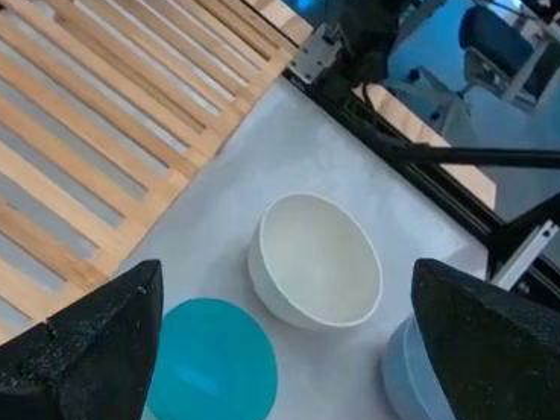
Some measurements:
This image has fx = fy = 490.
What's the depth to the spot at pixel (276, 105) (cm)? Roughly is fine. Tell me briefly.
From the lens, the spot at pixel (276, 105) is about 74 cm away.
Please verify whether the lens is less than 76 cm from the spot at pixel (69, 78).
yes
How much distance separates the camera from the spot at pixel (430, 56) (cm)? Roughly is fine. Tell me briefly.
The range from the camera to the spot at pixel (430, 56) is 337 cm.
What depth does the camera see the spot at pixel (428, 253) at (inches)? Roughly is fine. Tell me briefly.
Seen from the camera, the spot at pixel (428, 253) lies at a depth of 30 in.
